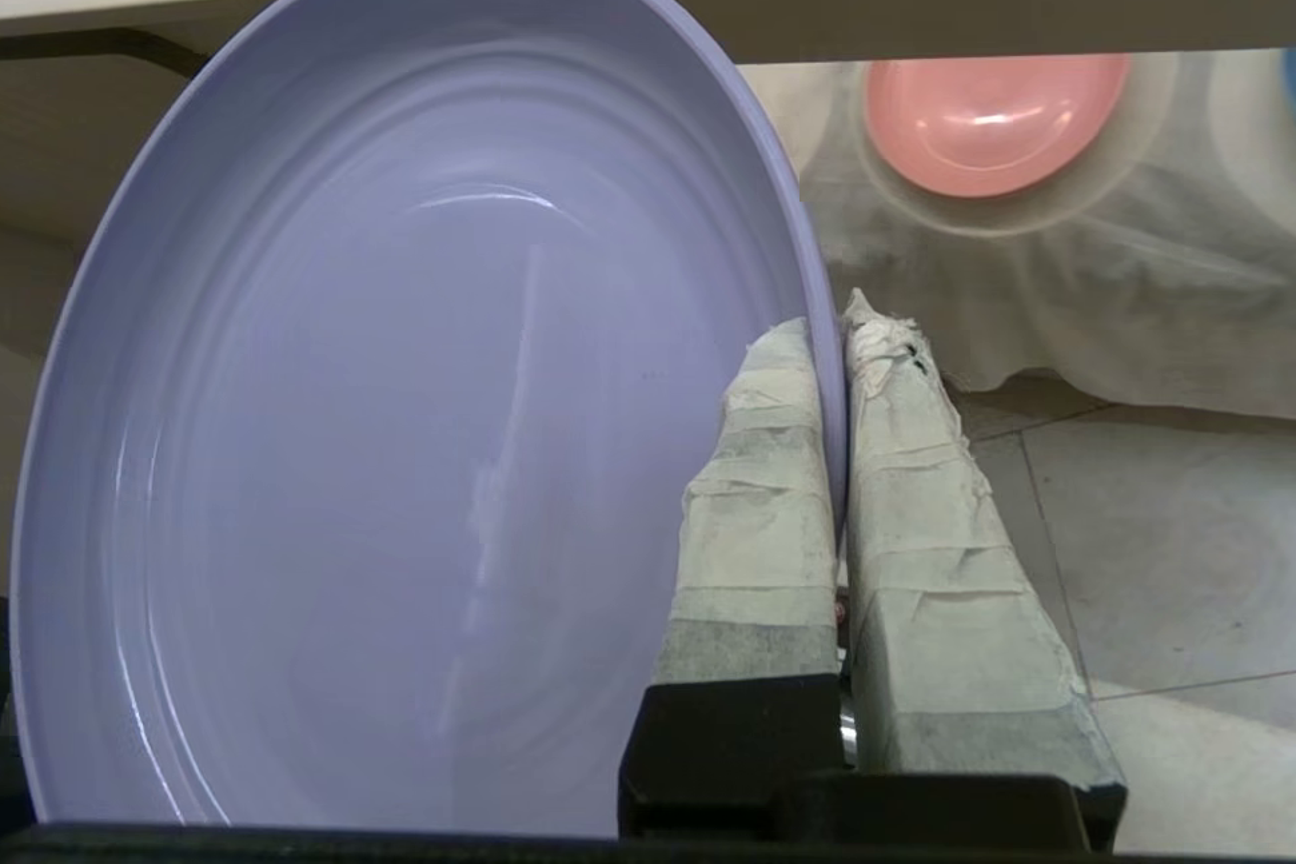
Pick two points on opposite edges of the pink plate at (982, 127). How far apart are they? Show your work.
Physical size ≈ 18.0 cm
Endpoints: (868, 131), (1104, 123)
Size in the image = √((1104 - 868)² + (131 - 123)²) = 236 px
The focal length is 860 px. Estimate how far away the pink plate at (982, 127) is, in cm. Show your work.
Depth = focal length × physical size / size in the image = 860 × 18.0 / 236 = 65.6 cm
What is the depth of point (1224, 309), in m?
0.631
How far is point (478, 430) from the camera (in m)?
0.174
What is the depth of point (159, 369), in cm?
20.1
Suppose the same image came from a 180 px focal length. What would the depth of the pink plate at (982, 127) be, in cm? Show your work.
Depth = focal length × physical size / size in the image = 180 × 18.0 / 236 = 13.7 cm
